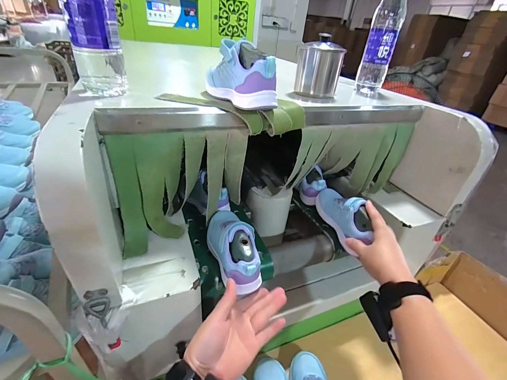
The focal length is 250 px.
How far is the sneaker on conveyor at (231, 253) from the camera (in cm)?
43.3
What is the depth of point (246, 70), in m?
0.359
